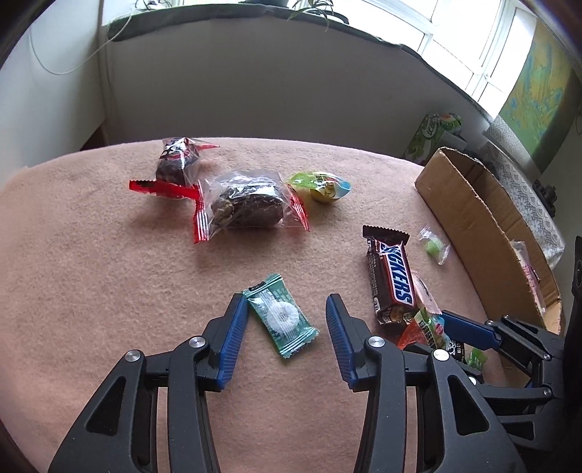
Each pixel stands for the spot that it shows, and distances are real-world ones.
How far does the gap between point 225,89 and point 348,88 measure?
0.365m

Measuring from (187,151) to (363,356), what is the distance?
171 millimetres

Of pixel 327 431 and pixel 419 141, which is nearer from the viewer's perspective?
pixel 327 431

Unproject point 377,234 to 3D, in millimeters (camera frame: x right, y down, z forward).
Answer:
(69, -6, 160)

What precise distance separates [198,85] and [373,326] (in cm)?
65.6

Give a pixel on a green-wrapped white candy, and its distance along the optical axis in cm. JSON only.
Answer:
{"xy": [280, 317], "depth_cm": 12.1}

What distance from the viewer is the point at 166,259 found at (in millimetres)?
129

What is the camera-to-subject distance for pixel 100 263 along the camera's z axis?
114 millimetres

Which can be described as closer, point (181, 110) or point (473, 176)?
point (473, 176)

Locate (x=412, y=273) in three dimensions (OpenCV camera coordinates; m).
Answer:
(0.102, 0.025, 0.160)

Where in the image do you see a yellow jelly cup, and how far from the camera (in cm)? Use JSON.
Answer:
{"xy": [325, 191], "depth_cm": 16.8}

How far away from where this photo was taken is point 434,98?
572mm

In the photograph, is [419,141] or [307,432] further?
[419,141]

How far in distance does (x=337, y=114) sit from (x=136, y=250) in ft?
2.313

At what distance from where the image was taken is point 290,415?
0.092m

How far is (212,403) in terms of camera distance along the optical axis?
89mm

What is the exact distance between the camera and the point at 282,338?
0.114 meters

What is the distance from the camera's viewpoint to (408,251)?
0.581 feet

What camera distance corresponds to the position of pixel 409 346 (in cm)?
10.8
